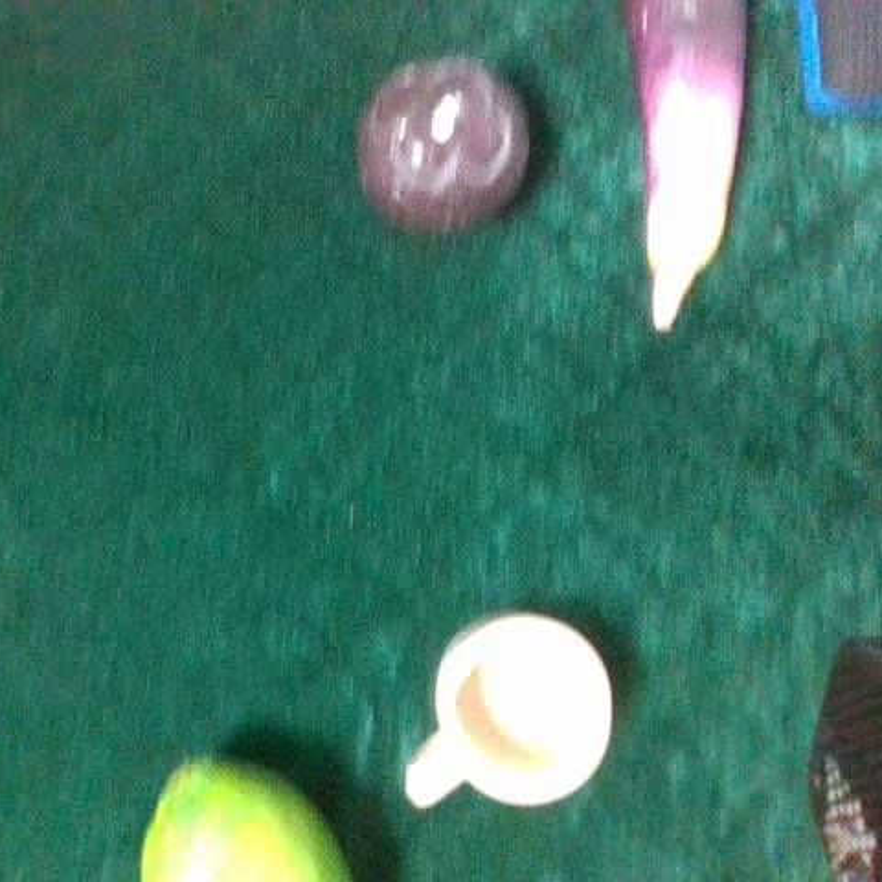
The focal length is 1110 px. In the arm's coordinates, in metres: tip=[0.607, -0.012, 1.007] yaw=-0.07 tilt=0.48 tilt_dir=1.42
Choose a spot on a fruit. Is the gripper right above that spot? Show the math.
Fruit: at (232, 822)
Where the gripper would land: (308, 588)
Error right in the picture ≈ -0.025 m
Error up in the picture ≈ -0.070 m
Picture right, in the arm's axes = (cos(yaw), sin(yaw)) = (cos(-0.07), sin(-0.07)) = (0.998, -0.070)
Picture up, in the arm's axes = (-sin(yaw), cos(yaw)) = (0.070, 0.998)
Move = error right × picture right + error up × picture up = -0.025 × (0.998, -0.070) + (-0.070) × (0.070, 0.998) = (-0.030, -0.068) m
New position = tip + move = (0.607, -0.012) + (-0.030, -0.068) = (0.577, -0.080) m
Distance to move = √((-0.030)² + (-0.068)²) = 0.074 m
Lined up (within 0.02 m)? 0.074 ≥ 0.02, so no
